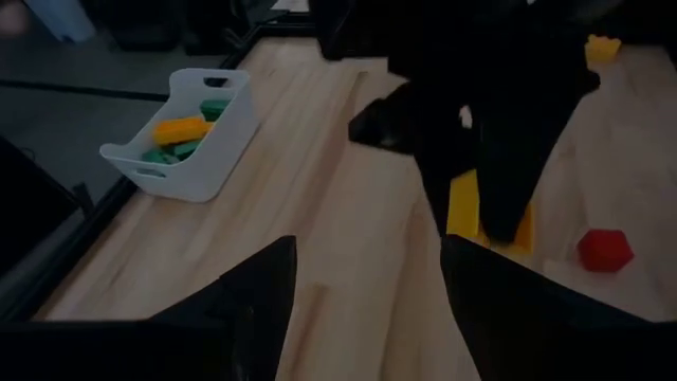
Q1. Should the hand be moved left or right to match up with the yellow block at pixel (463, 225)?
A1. It's right for the yellow block at pixel (463, 225).

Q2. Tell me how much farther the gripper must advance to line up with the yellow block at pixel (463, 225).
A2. Approximately 36 mm.

